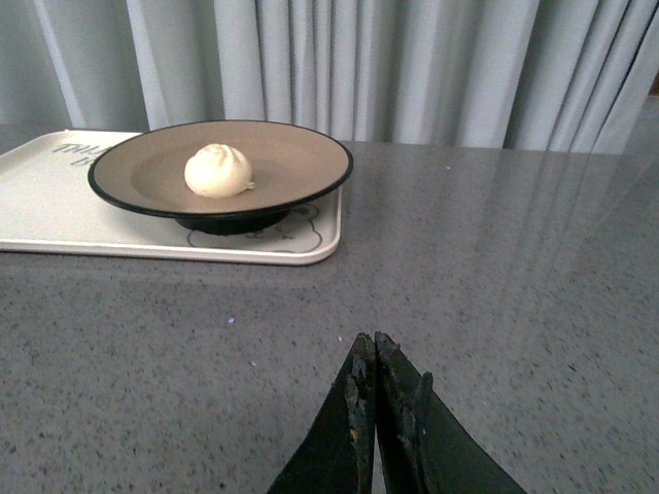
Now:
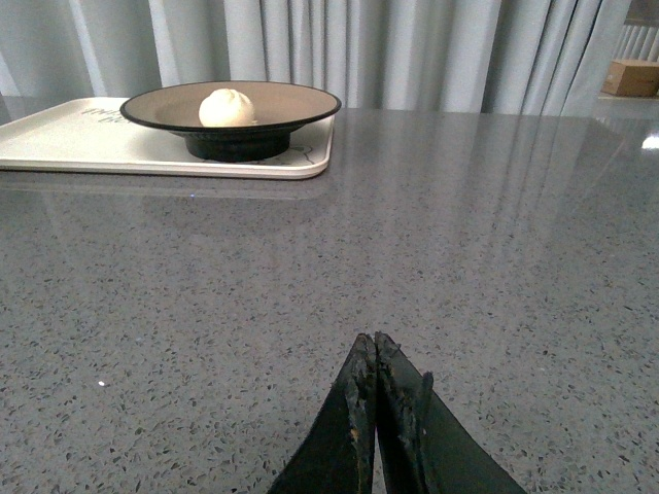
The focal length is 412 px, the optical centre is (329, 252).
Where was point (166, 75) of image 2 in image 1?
[151, 103]
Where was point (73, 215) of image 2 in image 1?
[23, 332]
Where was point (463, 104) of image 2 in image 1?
[485, 137]
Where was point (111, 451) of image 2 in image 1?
out of view
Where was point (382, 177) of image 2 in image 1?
[403, 258]
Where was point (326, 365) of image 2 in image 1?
out of view
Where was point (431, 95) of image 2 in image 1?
[448, 125]
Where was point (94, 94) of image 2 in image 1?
[71, 123]
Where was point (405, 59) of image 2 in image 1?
[421, 88]
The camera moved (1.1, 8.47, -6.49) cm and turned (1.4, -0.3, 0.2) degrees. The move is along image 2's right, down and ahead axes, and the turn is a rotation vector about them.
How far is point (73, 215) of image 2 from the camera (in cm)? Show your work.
Same point in image 1: (23, 332)
Lens distortion: small
With the camera's turn undone = (23, 332) rotated by (-1.4, 0.3, -0.2) degrees = (25, 343)
Disparity in y = 343 - 215 = 128 px
Pixels from centre = 343 - 252 = 91 px
Depth = (focal length * move down - pixels from centre * move ahead) / disparity = (412 * 8.47 - 91 * (-6.49)) / 128 = (3489.64 - (-590.59)) / 128 = 4080.23 / 128 = 31.9 cm
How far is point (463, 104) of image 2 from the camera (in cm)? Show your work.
Same point in image 1: (485, 137)
Lens distortion: small
With the camera's turn undone = (485, 137) rotated by (-1.4, 0.3, -0.2) degrees = (486, 147)
Disparity in y = 147 - 104 = 43 px
Pixels from centre = 147 - 252 = -105 px
Depth = (focal length * move down - pixels from centre * move ahead) / disparity = (412 * 8.47 - (-105) * (-6.49)) / 43 = (3489.64 - 681.45) / 43 = 2808.19 / 43 = 65.3 cm
